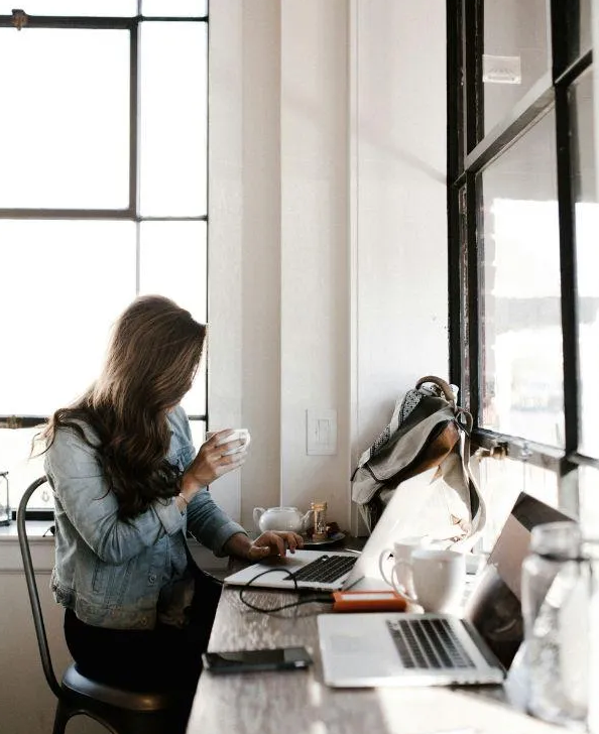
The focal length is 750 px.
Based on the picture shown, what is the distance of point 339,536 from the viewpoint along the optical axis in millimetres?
2093

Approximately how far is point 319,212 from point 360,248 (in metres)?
0.18

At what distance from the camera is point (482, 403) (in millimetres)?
2049

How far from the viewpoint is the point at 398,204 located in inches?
90.3

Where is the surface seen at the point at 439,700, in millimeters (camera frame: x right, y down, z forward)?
(173, 413, 935)

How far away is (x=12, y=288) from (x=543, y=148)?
5.90 ft

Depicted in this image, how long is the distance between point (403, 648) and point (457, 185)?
1543 millimetres

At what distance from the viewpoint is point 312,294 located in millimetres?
2334

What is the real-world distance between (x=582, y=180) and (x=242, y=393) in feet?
4.42

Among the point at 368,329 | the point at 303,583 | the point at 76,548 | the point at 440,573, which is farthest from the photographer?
the point at 368,329

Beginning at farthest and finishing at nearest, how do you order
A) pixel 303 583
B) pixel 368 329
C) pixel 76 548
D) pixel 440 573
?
pixel 368 329 > pixel 76 548 > pixel 303 583 > pixel 440 573

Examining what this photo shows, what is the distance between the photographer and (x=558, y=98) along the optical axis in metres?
1.43

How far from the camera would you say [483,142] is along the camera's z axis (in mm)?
1904

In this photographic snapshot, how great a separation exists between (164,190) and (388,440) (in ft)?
3.88

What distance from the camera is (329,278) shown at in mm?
2335

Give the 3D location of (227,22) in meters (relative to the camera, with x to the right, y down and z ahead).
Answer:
(-0.23, -1.12, 2.44)

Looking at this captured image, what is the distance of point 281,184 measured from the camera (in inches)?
92.6

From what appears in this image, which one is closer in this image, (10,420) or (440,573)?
(440,573)

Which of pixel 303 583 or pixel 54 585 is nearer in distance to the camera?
pixel 303 583

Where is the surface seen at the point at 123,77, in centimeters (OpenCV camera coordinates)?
(-60, -99, 257)

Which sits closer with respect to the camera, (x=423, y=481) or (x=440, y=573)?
(x=440, y=573)

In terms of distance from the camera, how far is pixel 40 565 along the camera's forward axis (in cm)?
235

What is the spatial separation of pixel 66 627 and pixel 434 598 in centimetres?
99
